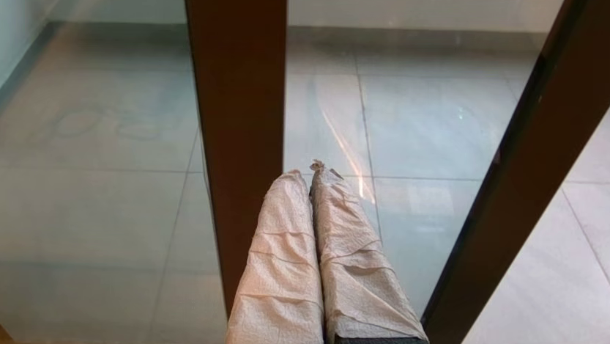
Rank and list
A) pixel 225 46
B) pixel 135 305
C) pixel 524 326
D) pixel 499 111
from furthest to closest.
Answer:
pixel 524 326, pixel 135 305, pixel 499 111, pixel 225 46

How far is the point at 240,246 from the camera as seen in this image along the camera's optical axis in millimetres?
612

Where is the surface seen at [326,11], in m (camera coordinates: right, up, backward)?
(0.019, 0.151, -0.468)

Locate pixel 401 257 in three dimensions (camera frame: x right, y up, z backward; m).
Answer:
(0.152, -0.137, -0.764)

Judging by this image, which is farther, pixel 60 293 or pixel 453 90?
pixel 60 293

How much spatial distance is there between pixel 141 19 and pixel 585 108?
47.9cm

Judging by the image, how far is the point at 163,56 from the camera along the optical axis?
443 mm

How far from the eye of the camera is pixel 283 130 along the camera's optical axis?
0.484m

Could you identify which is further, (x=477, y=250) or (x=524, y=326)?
(x=524, y=326)

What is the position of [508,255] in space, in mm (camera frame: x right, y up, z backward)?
(307, -128, -738)

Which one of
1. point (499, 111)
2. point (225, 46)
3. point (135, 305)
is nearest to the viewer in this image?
point (225, 46)

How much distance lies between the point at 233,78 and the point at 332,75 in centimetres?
12.6

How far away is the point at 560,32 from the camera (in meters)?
0.496

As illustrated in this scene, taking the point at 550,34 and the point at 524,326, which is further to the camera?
the point at 524,326

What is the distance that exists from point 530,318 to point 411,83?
929mm

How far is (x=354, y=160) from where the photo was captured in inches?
24.14

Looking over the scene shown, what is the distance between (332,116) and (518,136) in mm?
224

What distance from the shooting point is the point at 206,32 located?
407 millimetres

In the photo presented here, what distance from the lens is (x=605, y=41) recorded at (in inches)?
19.77

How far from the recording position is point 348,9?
0.470m

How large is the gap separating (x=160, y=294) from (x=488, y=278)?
21.09 inches

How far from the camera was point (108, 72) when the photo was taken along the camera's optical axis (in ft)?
1.498
